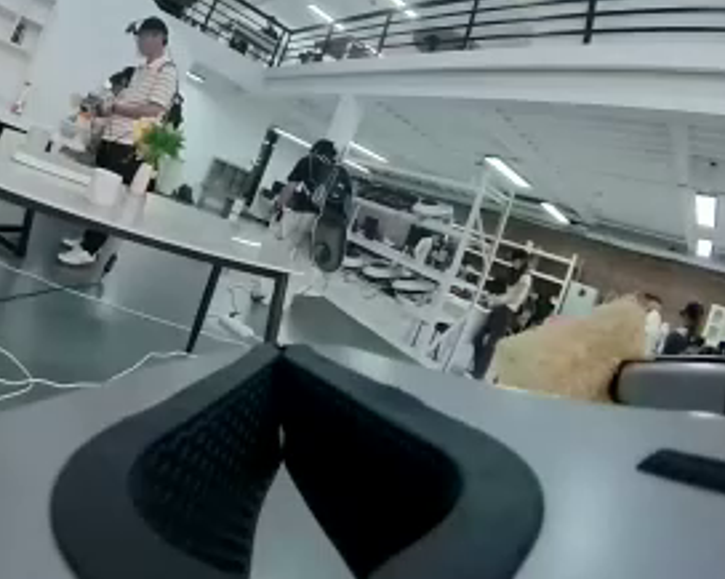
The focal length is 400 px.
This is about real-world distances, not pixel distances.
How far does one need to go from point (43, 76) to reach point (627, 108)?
5.361 m

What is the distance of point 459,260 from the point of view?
3.554m

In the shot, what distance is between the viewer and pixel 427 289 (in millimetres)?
3944

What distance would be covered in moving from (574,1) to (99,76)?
16.026ft

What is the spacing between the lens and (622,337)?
218 mm

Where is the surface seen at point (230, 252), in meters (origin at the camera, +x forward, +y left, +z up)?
(1.172, 0.391, 0.100)

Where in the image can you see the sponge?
(579, 350)

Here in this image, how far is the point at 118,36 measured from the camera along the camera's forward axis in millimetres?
3199

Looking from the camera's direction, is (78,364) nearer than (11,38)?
Yes

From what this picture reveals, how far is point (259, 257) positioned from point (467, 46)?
3.829 meters

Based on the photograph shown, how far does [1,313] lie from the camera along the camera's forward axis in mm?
1341

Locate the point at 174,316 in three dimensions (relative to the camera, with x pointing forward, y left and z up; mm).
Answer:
(2267, 1084, -203)

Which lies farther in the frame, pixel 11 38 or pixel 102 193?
pixel 11 38

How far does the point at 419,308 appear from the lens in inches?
151.88

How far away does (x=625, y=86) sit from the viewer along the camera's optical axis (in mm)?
2667

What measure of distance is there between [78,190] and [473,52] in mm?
3731

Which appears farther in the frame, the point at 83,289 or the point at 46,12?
the point at 46,12

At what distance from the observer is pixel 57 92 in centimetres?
300.6
